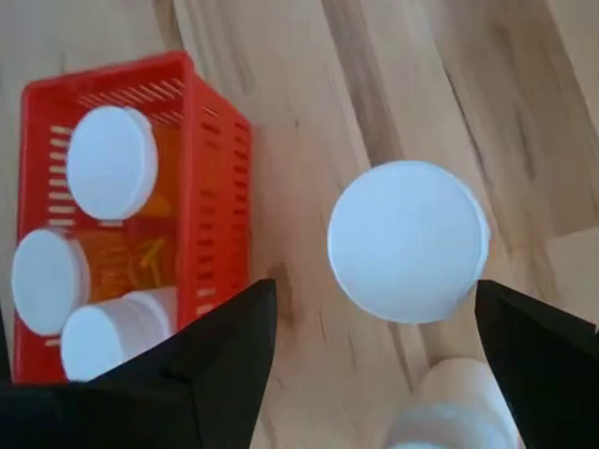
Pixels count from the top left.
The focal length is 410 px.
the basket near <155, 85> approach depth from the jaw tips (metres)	0.091
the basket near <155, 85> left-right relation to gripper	left
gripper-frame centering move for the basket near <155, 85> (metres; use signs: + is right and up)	-0.094, 0.052
